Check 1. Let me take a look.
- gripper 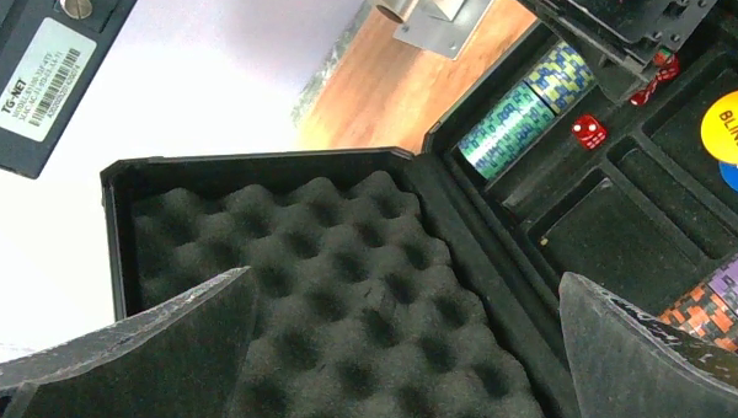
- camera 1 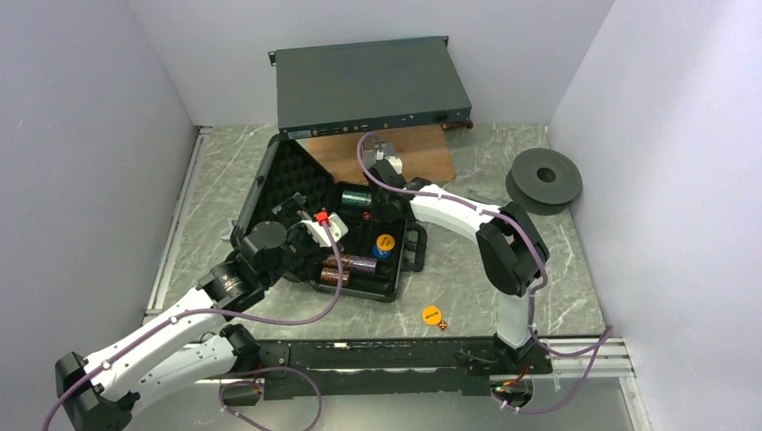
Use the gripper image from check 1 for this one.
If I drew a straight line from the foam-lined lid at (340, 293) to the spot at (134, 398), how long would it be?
0.231 m

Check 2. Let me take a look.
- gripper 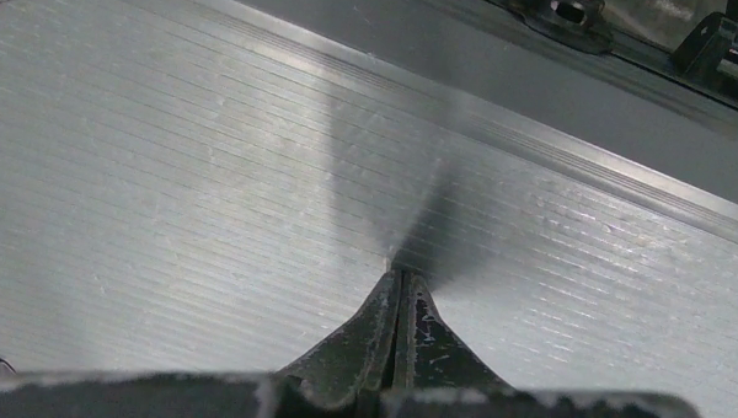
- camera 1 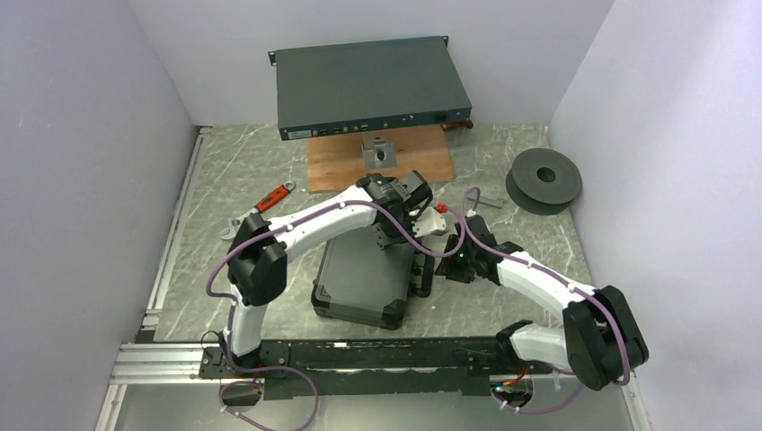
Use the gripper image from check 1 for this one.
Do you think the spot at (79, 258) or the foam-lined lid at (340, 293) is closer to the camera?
The foam-lined lid at (340, 293)

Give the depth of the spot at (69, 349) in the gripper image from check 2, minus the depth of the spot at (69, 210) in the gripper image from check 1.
-0.431 m

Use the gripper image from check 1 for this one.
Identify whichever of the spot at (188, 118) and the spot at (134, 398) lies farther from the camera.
The spot at (188, 118)

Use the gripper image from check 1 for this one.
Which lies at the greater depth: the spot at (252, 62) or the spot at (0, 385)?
The spot at (252, 62)

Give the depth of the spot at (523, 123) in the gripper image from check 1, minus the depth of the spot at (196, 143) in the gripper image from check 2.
0.244 m

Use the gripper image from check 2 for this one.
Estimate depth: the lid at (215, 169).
0.134 m

